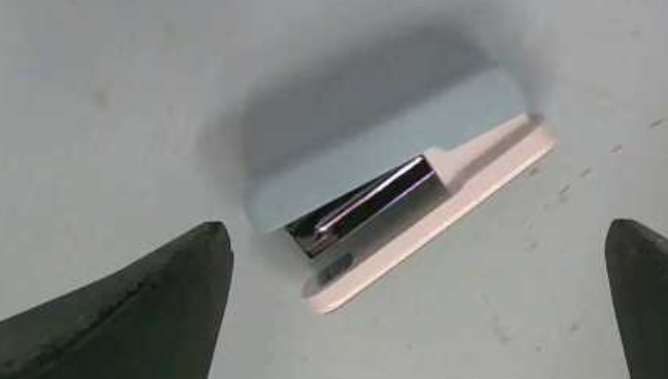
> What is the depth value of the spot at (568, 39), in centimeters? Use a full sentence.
Relative to the camera, the spot at (568, 39) sits at a depth of 24.1 centimeters.
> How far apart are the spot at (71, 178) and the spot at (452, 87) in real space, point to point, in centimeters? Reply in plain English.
Straight-line distance, the spot at (71, 178) to the spot at (452, 87): 13.4 centimeters.
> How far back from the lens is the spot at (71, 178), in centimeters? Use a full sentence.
The range from the camera to the spot at (71, 178) is 24.3 centimeters.
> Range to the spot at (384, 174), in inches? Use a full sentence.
The distance between the lens and the spot at (384, 174) is 8.7 inches.
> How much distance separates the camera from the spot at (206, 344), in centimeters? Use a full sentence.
The spot at (206, 344) has a depth from the camera of 13.9 centimeters.
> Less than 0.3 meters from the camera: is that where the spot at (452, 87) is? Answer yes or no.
yes
